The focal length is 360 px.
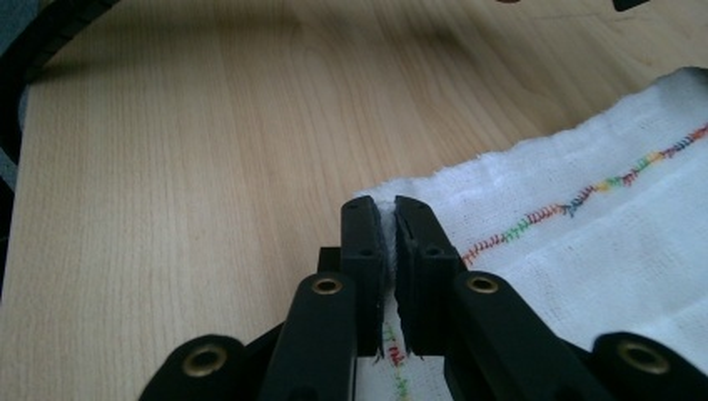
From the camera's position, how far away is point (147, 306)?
12.4cm

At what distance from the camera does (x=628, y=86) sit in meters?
0.23

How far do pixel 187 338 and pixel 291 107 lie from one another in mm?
111

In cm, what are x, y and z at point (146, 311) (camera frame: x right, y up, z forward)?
(-7.1, -3.8, 12.4)

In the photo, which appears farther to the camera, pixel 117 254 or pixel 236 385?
pixel 117 254

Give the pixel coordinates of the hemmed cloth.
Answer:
(601, 243)

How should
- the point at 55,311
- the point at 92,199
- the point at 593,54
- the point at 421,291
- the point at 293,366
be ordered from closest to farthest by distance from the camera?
the point at 293,366, the point at 421,291, the point at 55,311, the point at 92,199, the point at 593,54

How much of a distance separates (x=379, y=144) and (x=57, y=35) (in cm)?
14.5

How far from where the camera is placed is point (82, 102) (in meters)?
0.16

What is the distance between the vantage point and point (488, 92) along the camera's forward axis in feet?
0.67

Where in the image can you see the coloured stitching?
[576, 204]

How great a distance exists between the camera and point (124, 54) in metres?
0.18

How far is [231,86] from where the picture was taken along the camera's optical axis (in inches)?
7.02

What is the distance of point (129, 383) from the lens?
0.371ft

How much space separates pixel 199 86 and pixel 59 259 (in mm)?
95

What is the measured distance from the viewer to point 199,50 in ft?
0.61

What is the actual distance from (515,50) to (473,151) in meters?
0.10

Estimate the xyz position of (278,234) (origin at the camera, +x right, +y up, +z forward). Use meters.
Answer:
(-0.030, -0.014, 0.144)

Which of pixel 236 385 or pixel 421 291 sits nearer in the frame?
pixel 236 385
